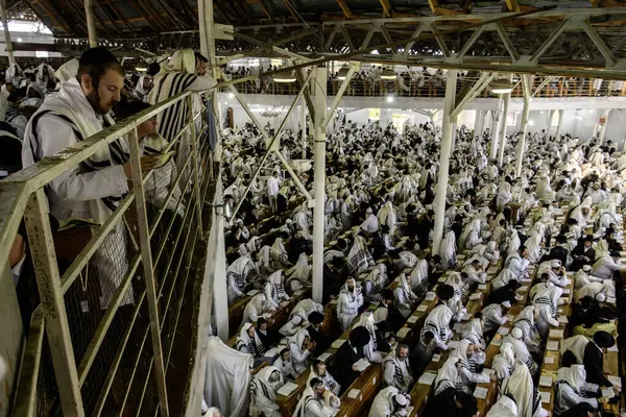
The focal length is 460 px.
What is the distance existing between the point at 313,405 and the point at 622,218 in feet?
45.6

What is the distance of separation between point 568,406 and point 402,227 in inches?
304

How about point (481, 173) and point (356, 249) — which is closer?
point (356, 249)

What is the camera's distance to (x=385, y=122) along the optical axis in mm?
35750

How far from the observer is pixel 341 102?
76.4 feet

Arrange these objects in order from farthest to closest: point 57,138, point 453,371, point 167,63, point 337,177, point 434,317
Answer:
point 337,177, point 434,317, point 453,371, point 167,63, point 57,138

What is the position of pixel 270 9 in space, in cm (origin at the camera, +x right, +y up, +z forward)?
(-79, 373, 862)

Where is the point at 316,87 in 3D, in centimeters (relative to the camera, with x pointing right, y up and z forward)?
(7, 241, 911)

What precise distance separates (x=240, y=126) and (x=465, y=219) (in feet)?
81.3

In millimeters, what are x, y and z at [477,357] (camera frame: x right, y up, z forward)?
(2740, -2479, 7660)

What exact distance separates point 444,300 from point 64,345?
8.84 meters

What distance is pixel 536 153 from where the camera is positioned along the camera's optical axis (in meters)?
25.2

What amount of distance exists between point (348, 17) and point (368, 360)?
5.74 m

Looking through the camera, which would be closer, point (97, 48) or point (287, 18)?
point (97, 48)

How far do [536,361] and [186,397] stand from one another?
825 centimetres

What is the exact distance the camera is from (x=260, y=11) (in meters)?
9.12

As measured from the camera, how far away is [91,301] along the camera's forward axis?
2.05 meters

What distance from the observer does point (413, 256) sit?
37.8ft

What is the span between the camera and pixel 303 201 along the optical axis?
15.0m

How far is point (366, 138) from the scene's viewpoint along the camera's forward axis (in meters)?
28.8

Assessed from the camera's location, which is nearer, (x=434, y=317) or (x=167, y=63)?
(x=167, y=63)

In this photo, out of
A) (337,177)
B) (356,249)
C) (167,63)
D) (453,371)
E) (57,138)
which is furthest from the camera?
(337,177)

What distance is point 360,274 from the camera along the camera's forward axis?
11.0 metres
